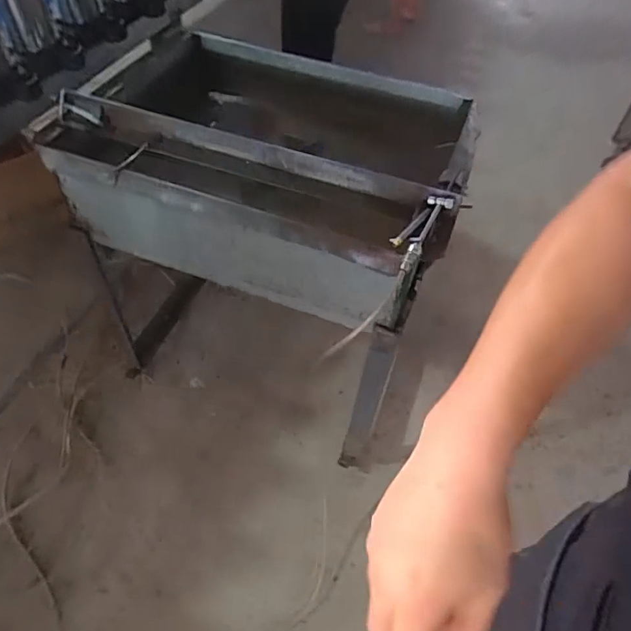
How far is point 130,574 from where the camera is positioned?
4.090ft

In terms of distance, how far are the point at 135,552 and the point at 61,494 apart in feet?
0.801

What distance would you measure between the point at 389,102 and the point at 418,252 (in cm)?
53.9

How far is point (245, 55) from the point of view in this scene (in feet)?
4.153

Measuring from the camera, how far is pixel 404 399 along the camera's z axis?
5.308 feet

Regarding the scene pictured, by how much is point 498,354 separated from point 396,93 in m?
0.940

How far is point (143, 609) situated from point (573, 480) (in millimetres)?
1223

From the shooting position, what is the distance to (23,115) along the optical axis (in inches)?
42.52

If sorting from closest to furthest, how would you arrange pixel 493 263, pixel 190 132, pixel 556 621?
pixel 556 621
pixel 190 132
pixel 493 263

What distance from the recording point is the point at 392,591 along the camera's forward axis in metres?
0.307

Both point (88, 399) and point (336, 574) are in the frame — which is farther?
point (88, 399)

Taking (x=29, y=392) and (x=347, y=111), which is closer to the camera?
(x=347, y=111)

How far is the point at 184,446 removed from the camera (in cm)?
142.0

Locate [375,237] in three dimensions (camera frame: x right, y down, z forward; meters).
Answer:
(0.096, -0.125, 0.810)

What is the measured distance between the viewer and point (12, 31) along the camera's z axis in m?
1.046

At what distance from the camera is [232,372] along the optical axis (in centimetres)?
161.5

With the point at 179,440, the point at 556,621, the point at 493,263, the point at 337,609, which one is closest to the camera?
the point at 556,621

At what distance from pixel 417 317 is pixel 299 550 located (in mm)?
765

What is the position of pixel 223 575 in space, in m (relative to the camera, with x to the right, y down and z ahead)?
(-0.229, 0.647, 1.256)

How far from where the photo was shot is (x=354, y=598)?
1.226 meters

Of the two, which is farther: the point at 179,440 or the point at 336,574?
the point at 179,440

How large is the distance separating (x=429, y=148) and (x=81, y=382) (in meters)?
1.188

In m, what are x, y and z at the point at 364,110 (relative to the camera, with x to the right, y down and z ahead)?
(0.113, -0.471, 1.156)
